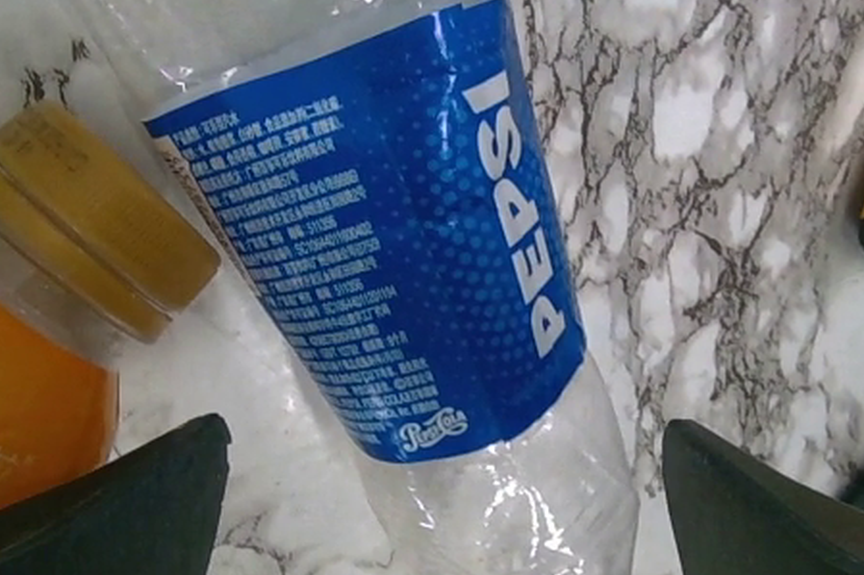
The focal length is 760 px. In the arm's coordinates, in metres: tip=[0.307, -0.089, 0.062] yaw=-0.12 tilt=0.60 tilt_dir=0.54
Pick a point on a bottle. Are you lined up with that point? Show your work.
Bottle: at (2, 297)
Where the gripper would land if lowered vertically: (443, 435)
Error right in the picture ≈ -0.066 m
Error up in the picture ≈ 0.042 m
Picture right, in the arm's axes = (cos(yaw), sin(yaw)) = (cos(-0.12), sin(-0.12)) = (0.993, -0.120)
Picture up, in the arm's axes = (-sin(yaw), cos(yaw)) = (0.120, 0.993)
Move = error right × picture right + error up × picture up = -0.066 × (0.993, -0.120) + 0.042 × (0.120, 0.993) = (-0.060, 0.050) m
New position = tip + move = (0.307, -0.089) + (-0.060, 0.050) = (0.247, -0.039) m
Length of the move = √((-0.060)² + 0.050²) = 0.078 m
Lined up (within 0.02 m)? 0.078 ≥ 0.02, so no
